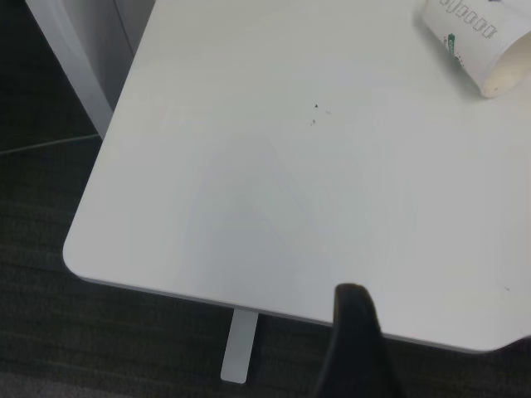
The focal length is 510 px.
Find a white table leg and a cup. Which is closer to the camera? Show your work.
White table leg: at (241, 343), depth ≈ 137.3 cm
Cup: at (481, 42), depth ≈ 52.7 cm
Comparison: 52.7 < 137.3
Closer: cup
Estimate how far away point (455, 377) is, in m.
1.34
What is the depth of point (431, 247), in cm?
49.6
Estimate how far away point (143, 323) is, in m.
1.44
